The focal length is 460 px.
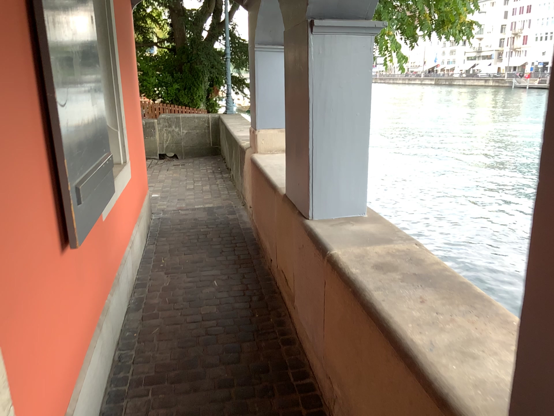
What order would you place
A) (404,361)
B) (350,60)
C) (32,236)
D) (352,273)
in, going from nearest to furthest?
(404,361), (32,236), (352,273), (350,60)

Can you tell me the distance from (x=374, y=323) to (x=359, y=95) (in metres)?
1.17

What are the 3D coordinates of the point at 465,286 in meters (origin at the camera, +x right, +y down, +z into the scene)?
(0.67, 0.27, 1.61)

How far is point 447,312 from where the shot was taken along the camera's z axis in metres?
1.43

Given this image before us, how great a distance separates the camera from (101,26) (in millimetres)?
2967

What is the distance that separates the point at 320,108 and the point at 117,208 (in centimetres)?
148

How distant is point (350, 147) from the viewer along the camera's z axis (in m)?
2.26

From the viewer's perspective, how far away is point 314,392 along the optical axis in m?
2.18

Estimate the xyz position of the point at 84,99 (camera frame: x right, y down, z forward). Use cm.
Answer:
(-82, -47, 201)

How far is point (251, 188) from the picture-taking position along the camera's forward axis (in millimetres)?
4227

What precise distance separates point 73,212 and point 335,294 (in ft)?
3.36

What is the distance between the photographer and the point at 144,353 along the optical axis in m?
2.49

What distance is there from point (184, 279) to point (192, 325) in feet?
2.22

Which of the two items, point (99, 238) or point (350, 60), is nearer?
point (350, 60)

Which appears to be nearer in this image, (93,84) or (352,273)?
(352,273)

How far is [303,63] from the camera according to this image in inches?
85.0

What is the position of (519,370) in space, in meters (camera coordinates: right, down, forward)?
(0.43, 0.28, 0.80)

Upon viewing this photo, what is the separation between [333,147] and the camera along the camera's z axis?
223 centimetres

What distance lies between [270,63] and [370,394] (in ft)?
10.6

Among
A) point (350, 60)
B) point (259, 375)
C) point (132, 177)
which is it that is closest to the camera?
point (350, 60)

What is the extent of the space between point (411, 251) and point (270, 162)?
1.81 meters

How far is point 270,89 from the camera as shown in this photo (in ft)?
13.5
